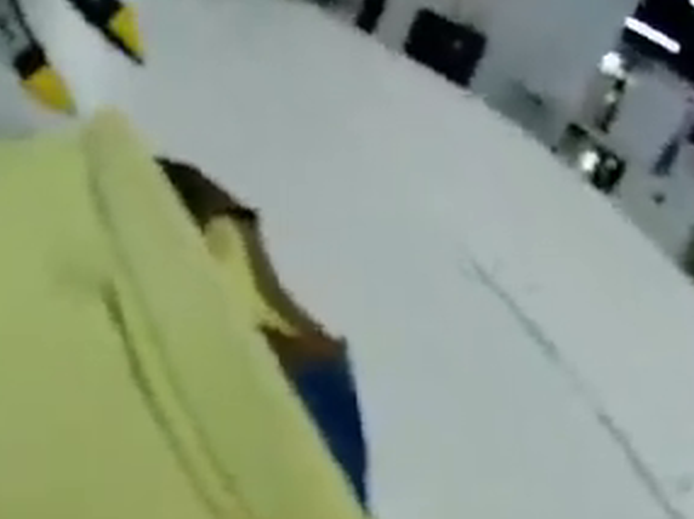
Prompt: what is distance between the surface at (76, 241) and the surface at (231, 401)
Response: 130 mm

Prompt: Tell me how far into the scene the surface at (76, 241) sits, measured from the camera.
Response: 248 mm

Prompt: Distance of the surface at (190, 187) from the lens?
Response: 326 mm

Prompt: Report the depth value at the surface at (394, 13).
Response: 2965 mm

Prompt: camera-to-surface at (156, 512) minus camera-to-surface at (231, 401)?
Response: -52 mm

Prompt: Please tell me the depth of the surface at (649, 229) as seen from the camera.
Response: 1973 mm

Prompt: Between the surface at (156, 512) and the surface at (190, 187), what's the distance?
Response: 225 mm

